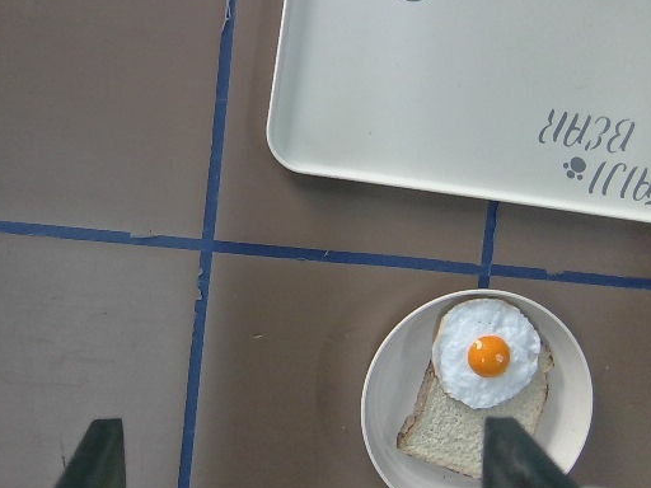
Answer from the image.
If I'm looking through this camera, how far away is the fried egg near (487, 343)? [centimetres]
It's roughly 48.0 centimetres from the lens.
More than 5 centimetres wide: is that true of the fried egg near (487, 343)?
Yes.
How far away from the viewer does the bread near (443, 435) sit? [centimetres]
49.7 centimetres or so.
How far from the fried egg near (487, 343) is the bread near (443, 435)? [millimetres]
About 88 millimetres apart.
